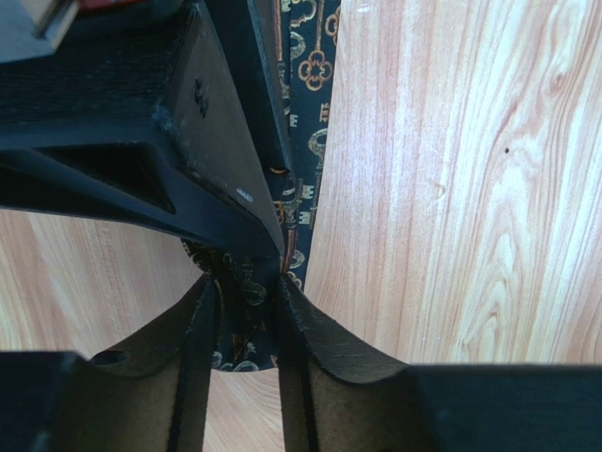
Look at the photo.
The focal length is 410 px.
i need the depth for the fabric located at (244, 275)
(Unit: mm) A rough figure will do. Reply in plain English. The fabric located at (244, 275) lies at roughly 128 mm from the camera.
